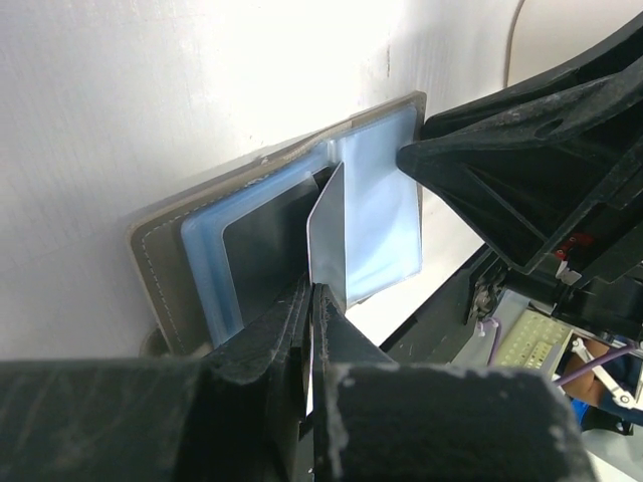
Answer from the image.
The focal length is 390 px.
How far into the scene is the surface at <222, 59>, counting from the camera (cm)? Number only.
11.3
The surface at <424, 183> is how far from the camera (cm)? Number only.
19.2
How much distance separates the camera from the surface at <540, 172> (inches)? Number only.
5.8
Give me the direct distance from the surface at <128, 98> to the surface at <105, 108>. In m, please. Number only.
0.006
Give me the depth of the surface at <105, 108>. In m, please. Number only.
0.095
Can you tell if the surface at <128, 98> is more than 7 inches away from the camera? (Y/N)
N
